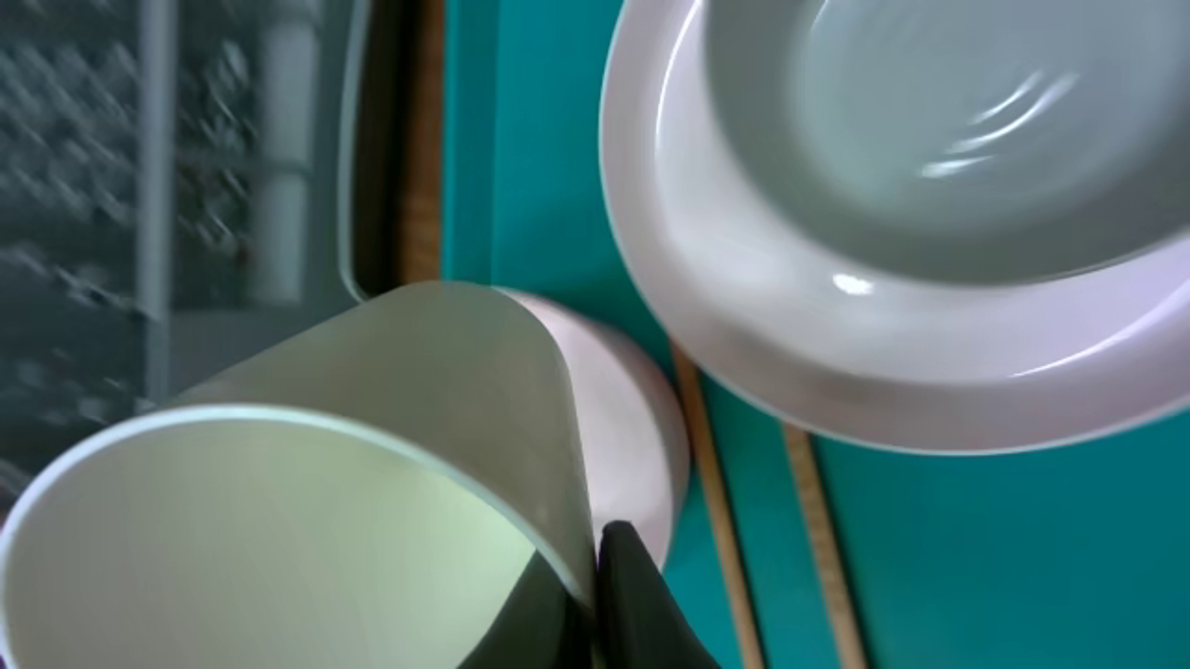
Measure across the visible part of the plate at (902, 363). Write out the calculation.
Actual size ≈ 16.4 cm
Edge pixels: (602, 142), (1162, 413)
Size in the image = √((1162 − 602)² + (413 − 142)²) = 622 px
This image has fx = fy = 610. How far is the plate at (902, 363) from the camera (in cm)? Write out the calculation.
Depth = focal length × actual size / size in the image = 610 × 16.4 / 622 = 16.1 cm
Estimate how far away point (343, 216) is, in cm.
24.1
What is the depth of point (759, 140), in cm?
16.9
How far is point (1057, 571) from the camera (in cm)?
16.9
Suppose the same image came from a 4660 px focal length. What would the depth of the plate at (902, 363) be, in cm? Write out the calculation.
Depth = focal length × actual size / size in the image = 4660 × 16.4 / 622 = 122.9 cm
